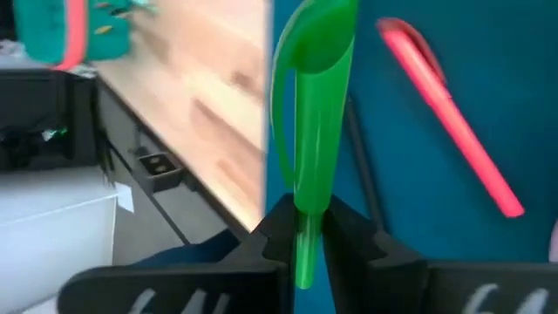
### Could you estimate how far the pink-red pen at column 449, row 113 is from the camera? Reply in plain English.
I'd say 17.6 centimetres.

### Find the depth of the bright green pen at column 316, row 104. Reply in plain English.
Around 7.4 centimetres.

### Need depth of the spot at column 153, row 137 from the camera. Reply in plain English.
The camera is 45.1 centimetres from the spot at column 153, row 137.

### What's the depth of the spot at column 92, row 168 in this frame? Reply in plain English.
294.1 centimetres from the camera.

